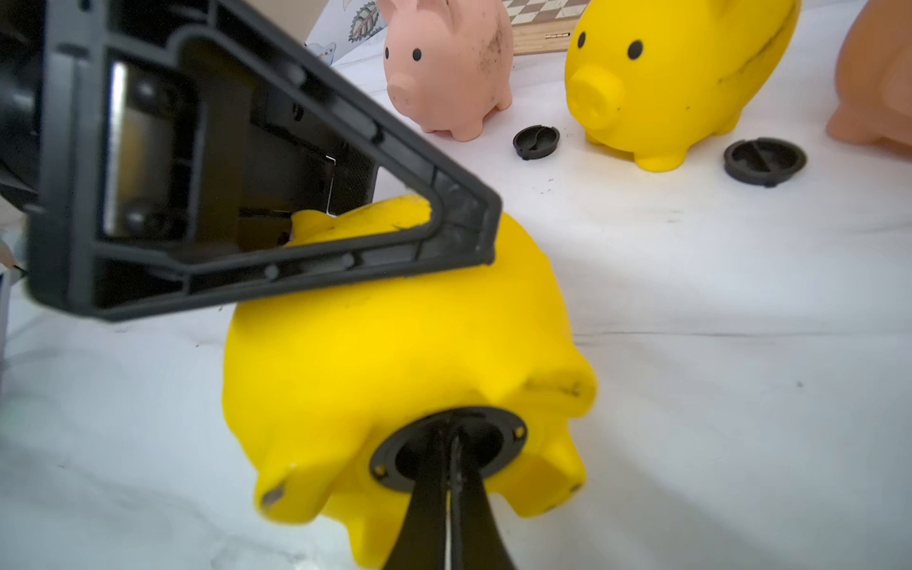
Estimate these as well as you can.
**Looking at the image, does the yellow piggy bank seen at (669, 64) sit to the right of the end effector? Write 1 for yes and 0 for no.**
1

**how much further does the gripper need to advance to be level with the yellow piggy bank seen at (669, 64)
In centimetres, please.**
11.6 centimetres or so.

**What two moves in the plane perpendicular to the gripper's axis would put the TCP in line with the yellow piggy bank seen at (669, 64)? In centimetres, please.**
Go 10.6 centimetres right and 10.3 centimetres up.

